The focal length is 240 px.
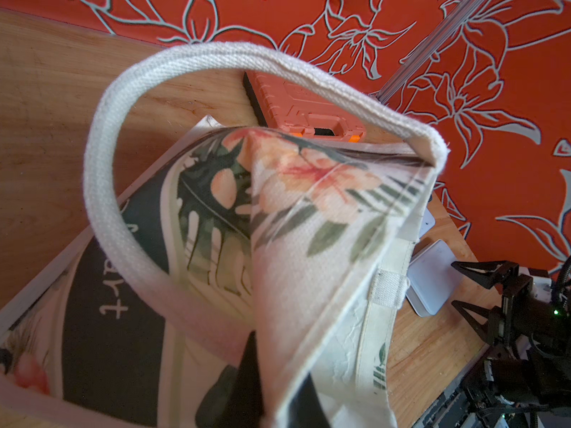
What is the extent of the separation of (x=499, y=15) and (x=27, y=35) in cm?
103.7

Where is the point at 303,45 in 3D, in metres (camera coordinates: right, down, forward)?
(0.046, -0.410, 0.617)

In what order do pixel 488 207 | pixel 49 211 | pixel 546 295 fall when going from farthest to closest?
pixel 488 207 → pixel 546 295 → pixel 49 211

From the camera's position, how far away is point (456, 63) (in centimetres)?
74.5

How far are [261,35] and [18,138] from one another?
49.4 centimetres

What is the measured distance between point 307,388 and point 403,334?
45.0cm

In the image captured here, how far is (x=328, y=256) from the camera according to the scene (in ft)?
0.239

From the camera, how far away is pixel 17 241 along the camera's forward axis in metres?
0.229

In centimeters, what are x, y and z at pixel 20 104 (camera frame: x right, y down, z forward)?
(-34.4, -13.3, 28.2)

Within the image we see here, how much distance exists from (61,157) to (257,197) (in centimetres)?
33.7

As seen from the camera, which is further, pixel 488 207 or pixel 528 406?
pixel 488 207

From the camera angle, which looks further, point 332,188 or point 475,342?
point 475,342

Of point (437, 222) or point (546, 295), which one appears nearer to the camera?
point (546, 295)

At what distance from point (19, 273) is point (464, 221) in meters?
0.997

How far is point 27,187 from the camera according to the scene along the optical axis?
25.1cm

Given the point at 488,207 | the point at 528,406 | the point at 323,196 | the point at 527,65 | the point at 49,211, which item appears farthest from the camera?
the point at 488,207

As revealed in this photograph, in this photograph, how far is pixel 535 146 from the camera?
0.646m

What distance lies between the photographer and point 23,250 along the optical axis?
0.750 feet

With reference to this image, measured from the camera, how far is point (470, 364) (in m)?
0.492

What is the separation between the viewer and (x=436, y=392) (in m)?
0.421

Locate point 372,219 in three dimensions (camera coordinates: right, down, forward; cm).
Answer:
(2.8, 0.1, 8.0)

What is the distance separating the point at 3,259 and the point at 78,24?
408 mm

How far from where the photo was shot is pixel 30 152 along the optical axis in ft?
0.875
